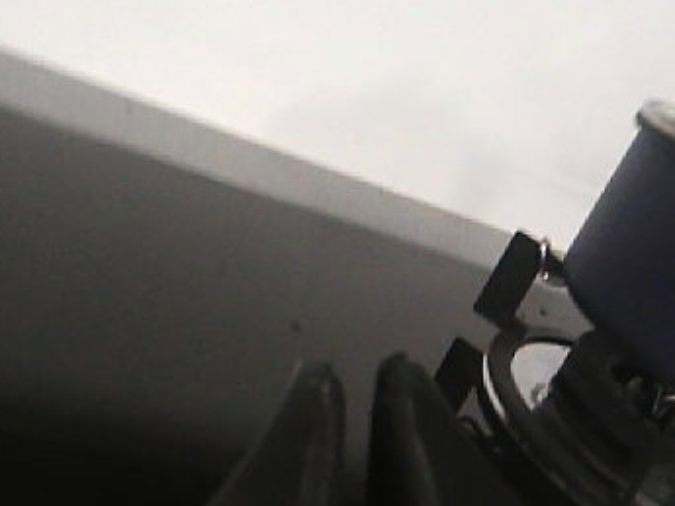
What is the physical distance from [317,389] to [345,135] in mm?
544

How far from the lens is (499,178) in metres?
0.684

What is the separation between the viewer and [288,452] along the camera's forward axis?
88 millimetres

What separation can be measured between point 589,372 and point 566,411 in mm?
21

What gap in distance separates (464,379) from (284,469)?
383 millimetres

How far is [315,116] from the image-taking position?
0.626 meters

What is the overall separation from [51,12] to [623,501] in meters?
0.399

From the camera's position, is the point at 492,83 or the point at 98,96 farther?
the point at 492,83

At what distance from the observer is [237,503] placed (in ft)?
0.256

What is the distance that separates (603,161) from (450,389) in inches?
12.44

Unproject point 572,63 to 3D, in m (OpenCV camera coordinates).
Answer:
(0.162, -0.130, 0.651)

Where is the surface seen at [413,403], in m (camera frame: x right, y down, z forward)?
(0.007, 0.014, 0.094)

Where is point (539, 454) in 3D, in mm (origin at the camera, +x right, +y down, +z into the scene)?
(85, 84, 416)

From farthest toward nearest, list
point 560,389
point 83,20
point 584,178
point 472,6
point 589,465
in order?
point 584,178
point 472,6
point 83,20
point 560,389
point 589,465

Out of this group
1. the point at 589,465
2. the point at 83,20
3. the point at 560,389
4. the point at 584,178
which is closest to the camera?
the point at 589,465

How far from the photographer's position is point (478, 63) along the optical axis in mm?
635

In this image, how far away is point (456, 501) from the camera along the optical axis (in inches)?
3.05

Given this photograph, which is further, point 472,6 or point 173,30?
point 472,6

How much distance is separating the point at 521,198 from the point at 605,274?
297 millimetres

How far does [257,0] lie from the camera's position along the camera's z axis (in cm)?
57.7

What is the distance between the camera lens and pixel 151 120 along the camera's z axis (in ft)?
1.868

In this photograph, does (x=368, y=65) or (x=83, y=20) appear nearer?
(x=83, y=20)

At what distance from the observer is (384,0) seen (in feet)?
1.957
